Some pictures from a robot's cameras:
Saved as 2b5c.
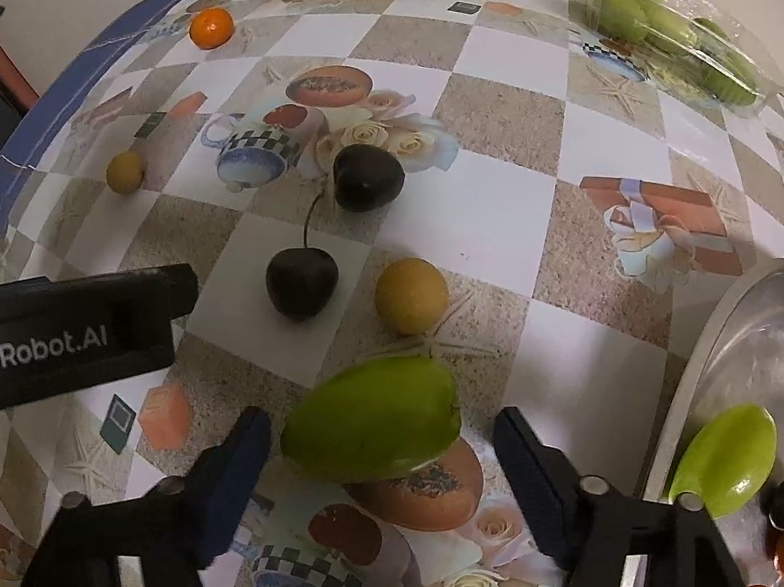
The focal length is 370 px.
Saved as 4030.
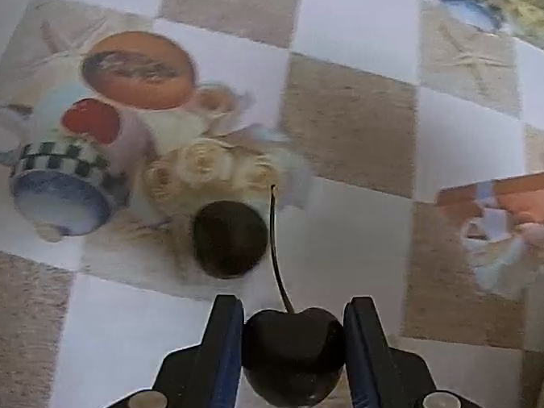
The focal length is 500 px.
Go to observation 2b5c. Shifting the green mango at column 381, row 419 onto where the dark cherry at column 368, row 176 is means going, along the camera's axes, 0.5 cm to the left, 8.1 cm up and 3.5 cm forward.
